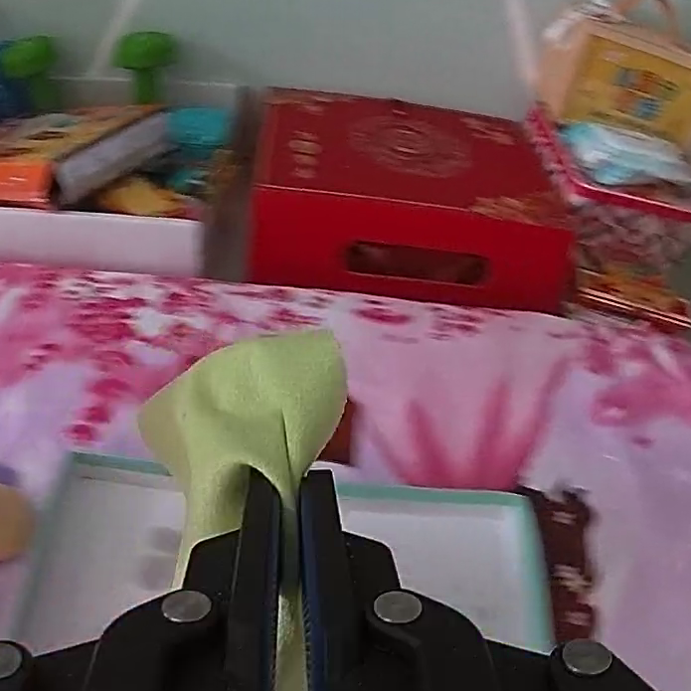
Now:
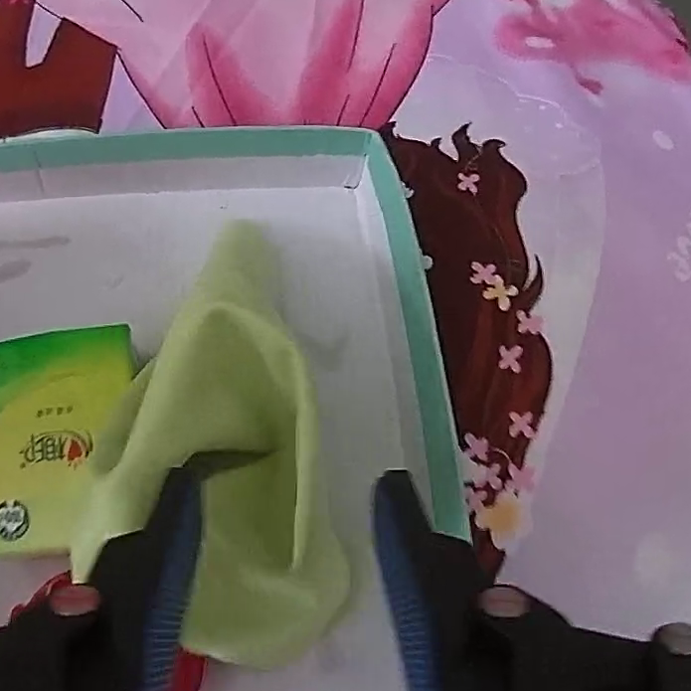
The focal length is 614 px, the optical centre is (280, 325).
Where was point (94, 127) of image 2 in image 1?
[351, 464]
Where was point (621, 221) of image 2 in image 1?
[648, 536]
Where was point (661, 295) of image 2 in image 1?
[666, 580]
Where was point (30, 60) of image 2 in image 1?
hidden
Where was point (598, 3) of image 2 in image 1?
[656, 369]
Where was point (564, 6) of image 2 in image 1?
[633, 375]
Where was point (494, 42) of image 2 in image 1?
[586, 414]
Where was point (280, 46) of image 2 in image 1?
[460, 417]
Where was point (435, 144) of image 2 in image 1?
[546, 492]
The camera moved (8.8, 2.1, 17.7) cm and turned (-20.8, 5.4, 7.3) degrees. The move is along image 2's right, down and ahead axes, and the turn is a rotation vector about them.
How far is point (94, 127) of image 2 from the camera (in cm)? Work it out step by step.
Same point in image 1: (351, 464)
Lens distortion: too large to triangulate
Depth by eye ≈ 23.6 cm
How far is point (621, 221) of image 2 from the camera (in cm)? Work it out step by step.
Same point in image 1: (648, 536)
Lens distortion: too large to triangulate
Depth by eye ≈ 23.0 cm
